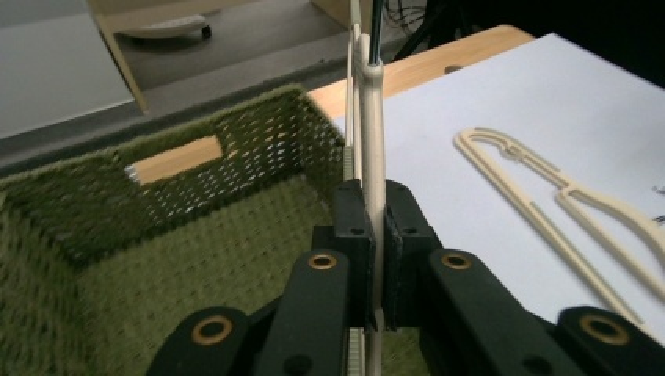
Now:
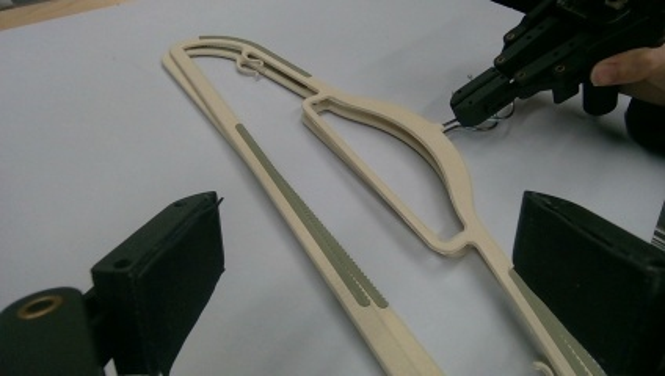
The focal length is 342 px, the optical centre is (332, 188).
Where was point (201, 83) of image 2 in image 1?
[489, 165]
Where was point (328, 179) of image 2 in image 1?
[585, 245]
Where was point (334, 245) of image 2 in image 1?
[602, 288]
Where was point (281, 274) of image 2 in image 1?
[575, 299]
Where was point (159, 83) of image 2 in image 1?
[460, 161]
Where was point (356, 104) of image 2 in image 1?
[595, 195]
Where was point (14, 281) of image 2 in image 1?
hidden
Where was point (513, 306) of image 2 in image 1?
out of view
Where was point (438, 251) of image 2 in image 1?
out of view
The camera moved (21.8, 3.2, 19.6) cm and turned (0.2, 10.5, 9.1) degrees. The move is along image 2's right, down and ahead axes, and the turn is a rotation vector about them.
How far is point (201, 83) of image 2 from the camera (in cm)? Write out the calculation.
In image 1: (489, 165)
Lens distortion: small
Corrected for the turn = (489, 165) rotated by (-0.2, -10.5, -9.1) degrees = (413, 149)
Disparity in x = 413 - 201 = 212 px
Pixels from centre = 413 - 332 = 81 px
Depth = (focal length * move right - pixels from centre * move ahead) / disparity = (342 * 21.8 - 81 * 19.6) / 212 = (7455.6 - 1587.6) / 212 = 5868 / 212 = 27.7 cm
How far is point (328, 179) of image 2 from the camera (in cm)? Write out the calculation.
In image 1: (585, 245)
Lens distortion: small
Corrected for the turn = (585, 245) rotated by (-0.2, -10.5, -9.1) degrees = (504, 208)
Disparity in x = 504 - 328 = 176 px
Pixels from centre = 504 - 332 = 172 px
Depth = (focal length * move right - pixels from centre * move ahead) / disparity = (342 * 21.8 - 172 * 19.6) / 176 = (7455.6 - 3371.2) / 176 = 4084.4 / 176 = 23.2 cm
